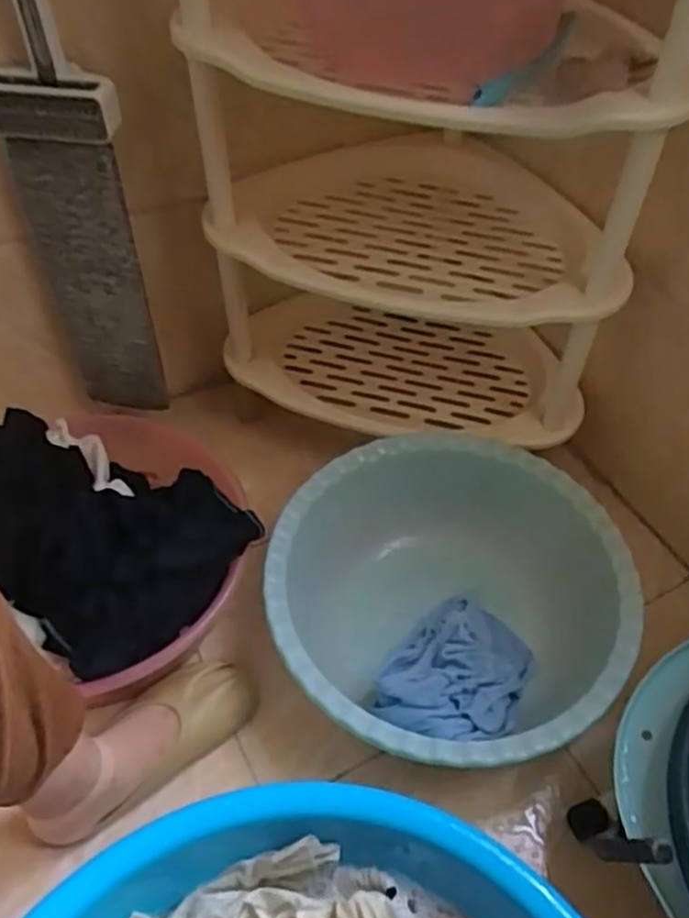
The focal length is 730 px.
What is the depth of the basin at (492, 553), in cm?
79.2
